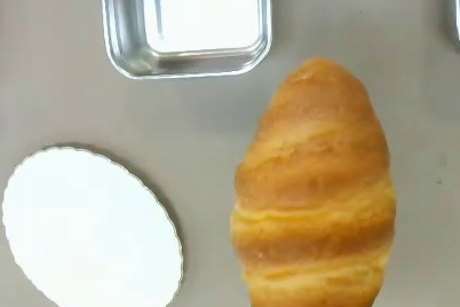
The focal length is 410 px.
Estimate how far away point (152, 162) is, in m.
0.379
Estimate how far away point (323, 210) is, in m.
0.115
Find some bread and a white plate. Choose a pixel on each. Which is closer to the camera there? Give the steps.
Bread: at (314, 215), depth ≈ 11.5 cm
White plate: at (92, 236), depth ≈ 40.8 cm
Compare the depths: 11.5 < 40.8
Answer: bread
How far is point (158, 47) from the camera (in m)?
0.335
